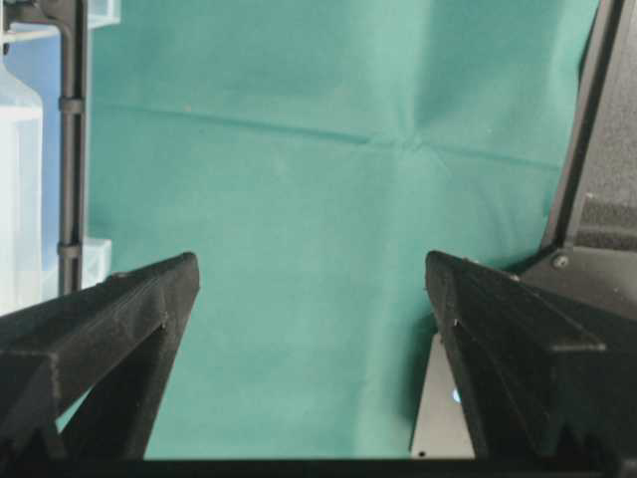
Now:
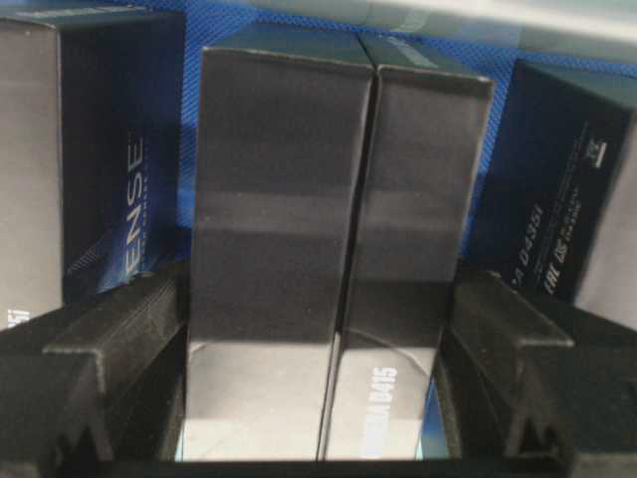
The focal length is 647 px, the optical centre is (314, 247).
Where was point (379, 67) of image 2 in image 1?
out of view
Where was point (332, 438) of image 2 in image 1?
out of view
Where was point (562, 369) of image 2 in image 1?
on the gripper
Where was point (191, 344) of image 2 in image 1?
moved
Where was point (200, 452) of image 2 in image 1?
out of view
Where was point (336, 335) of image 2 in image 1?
out of view
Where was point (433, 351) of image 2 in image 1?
moved
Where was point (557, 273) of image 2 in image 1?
out of view
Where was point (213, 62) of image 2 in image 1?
out of view
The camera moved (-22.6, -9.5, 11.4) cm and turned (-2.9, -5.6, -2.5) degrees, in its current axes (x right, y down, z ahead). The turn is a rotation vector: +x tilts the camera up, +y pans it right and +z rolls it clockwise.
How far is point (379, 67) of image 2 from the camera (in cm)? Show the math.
Match in image 1: out of view, so can't triangulate
Depth by eye ~ 10.6 cm
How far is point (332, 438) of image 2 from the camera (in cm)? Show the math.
Match in image 1: out of view, so can't triangulate
Depth by eye ~ 13.6 cm
